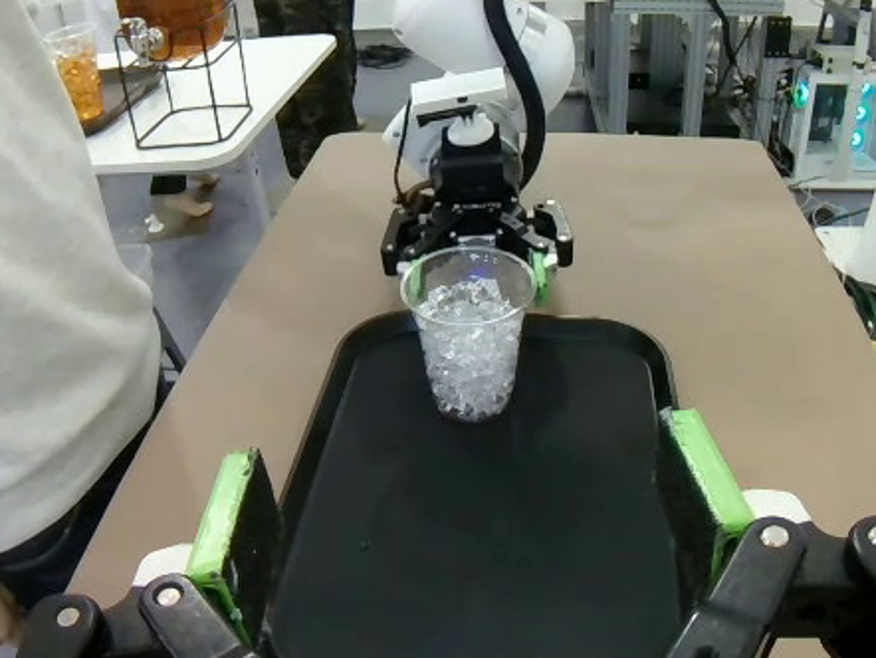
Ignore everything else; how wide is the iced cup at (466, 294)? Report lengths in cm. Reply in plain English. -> The width of the iced cup at (466, 294) is 7.3 cm.
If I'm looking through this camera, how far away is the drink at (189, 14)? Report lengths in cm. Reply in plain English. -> The camera is separated from the drink at (189, 14) by 85.7 cm.
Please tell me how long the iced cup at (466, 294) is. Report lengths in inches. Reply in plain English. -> Tip to tip, the iced cup at (466, 294) measures about 4.8 in.
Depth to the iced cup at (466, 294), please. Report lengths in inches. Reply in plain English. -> In this image, the depth of the iced cup at (466, 294) is roughly 19.7 in.
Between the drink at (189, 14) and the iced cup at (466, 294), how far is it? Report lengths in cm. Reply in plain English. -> Measured in 3D, the distance from the iced cup at (466, 294) to the drink at (189, 14) is 60.8 cm.
